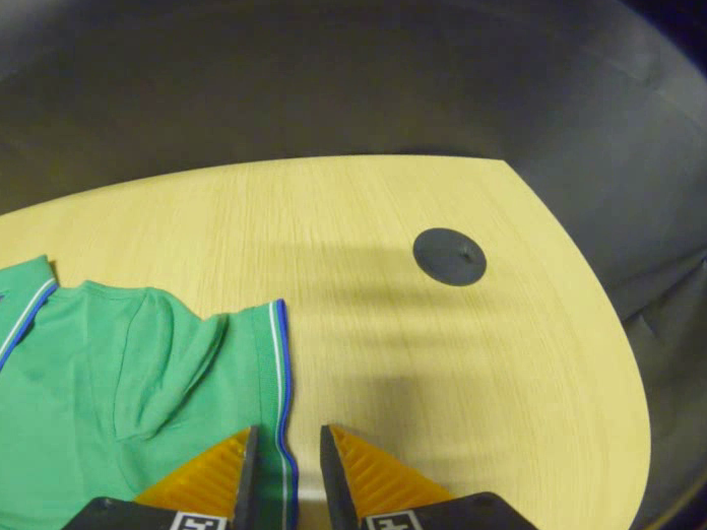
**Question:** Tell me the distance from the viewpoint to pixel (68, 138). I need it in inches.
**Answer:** 7.3

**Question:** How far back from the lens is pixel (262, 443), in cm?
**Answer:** 12.7

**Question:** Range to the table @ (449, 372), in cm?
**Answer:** 16.5

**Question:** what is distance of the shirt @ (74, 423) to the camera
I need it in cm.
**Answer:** 11.0

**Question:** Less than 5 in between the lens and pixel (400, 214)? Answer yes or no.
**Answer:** No

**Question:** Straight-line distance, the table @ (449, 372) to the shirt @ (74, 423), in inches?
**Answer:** 8.5

